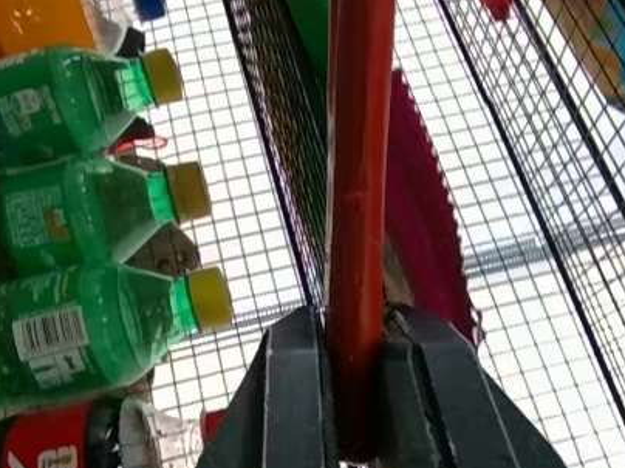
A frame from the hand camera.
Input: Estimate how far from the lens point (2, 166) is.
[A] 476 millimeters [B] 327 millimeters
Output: B
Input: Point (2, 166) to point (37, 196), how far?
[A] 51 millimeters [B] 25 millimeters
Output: A
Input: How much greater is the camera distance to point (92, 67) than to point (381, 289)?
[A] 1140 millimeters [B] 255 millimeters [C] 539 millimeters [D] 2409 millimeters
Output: B
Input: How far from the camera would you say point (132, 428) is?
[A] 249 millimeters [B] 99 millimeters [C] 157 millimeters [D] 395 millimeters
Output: A
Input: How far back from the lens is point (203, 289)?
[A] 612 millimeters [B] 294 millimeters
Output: B
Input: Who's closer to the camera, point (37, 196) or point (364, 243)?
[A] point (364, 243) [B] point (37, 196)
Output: A
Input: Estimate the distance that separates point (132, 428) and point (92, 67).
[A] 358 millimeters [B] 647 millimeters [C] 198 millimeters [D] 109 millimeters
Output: C
